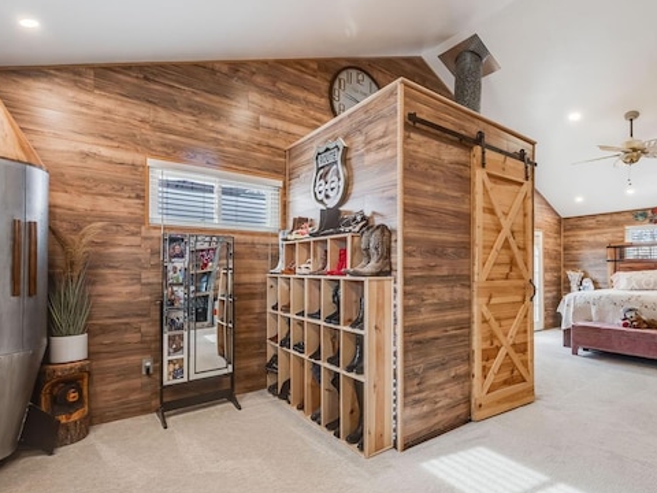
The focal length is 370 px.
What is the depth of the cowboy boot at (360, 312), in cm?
262.6
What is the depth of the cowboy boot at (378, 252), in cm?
261.5
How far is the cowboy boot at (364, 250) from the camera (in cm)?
267.2
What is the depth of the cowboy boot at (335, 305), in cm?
293.6
